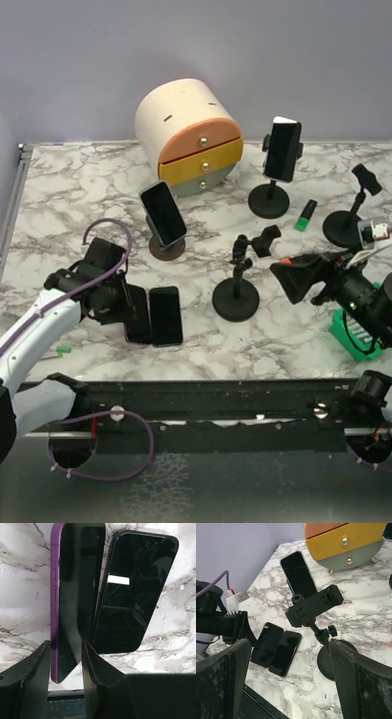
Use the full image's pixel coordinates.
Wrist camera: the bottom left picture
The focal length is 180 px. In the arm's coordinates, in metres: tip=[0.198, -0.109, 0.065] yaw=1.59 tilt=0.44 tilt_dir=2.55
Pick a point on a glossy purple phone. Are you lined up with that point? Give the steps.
Glossy purple phone: at (73, 578)
Spot straight below the gripper: (63, 636)
Offset right in the image ≈ 0.012 m
Offset up in the image ≈ 0.048 m
Image right, in the arm's axes = (cos(yaw), sin(yaw)) = (cos(1.59), sin(1.59)) = (-0.019, 1.000)
Image up, in the arm's axes = (-sin(yaw), cos(yaw)) = (-1.000, -0.019)
Move = offset right · image right + offset up · image up = 0.012 · (-0.019, 1.000) + 0.048 · (-1.000, -0.019) = (-0.048, 0.011) m
Goal = tip + move = (0.198, -0.109) + (-0.048, 0.011) = (0.150, -0.098) m
Length of the move = √((-0.048)² + 0.011²) = 0.049 m
Lined up (within 0.02 m)? 0.049 ≥ 0.02, so no
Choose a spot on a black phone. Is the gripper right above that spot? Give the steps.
Black phone: at (134, 592)
Spot straight below the gripper: (63, 636)
Offset right in the image ≈ 0.086 m
Offset up in the image ≈ 0.021 m
Image right, in the arm's axes = (cos(yaw), sin(yaw)) = (cos(1.59), sin(1.59)) = (-0.019, 1.000)
Image up, in the arm's axes = (-sin(yaw), cos(yaw)) = (-1.000, -0.019)
Move = offset right · image right + offset up · image up = 0.086 · (-0.019, 1.000) + 0.021 · (-1.000, -0.019) = (-0.023, 0.086) m
Goal = tip + move = (0.198, -0.109) + (-0.023, 0.086) = (0.175, -0.023) m
Length of the move = √((-0.023)² + 0.086²) = 0.089 m
Lined up (within 0.02 m)? 0.089 ≥ 0.02, so no
